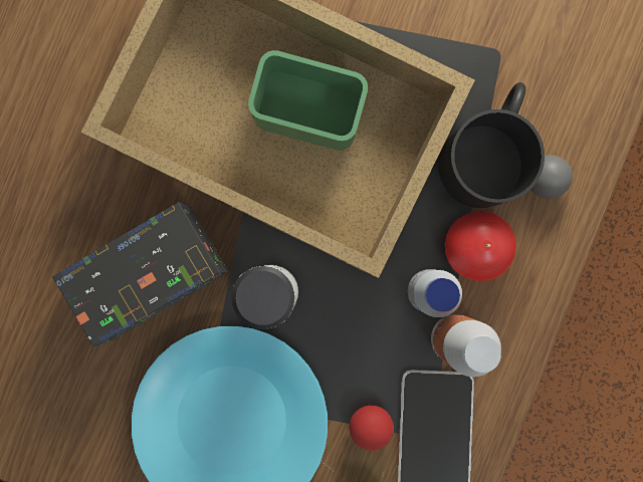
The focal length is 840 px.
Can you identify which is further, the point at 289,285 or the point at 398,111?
the point at 398,111

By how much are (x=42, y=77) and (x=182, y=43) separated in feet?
0.471

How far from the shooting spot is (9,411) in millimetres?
828

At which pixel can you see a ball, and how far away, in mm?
(371,428), 787 mm

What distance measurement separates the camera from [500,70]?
839 millimetres

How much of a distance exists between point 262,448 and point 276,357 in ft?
0.301

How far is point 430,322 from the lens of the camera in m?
0.832

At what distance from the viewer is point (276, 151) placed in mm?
832

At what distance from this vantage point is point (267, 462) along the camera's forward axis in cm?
82.4

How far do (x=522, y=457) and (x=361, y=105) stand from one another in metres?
1.001

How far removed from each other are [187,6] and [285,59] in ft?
0.443

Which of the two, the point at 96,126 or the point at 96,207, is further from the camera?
the point at 96,207

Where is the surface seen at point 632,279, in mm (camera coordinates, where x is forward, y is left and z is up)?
(1559, -578, -72)

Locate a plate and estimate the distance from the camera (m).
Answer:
(229, 411), 0.825 m

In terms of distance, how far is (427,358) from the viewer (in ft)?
2.727

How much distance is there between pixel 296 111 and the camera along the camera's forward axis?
2.724 ft

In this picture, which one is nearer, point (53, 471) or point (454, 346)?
point (454, 346)

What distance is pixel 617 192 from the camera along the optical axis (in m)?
1.563

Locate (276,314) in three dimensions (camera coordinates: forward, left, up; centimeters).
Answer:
(69.8, 3.7, -6.1)

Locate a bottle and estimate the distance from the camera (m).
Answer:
[435,292], 0.742 m
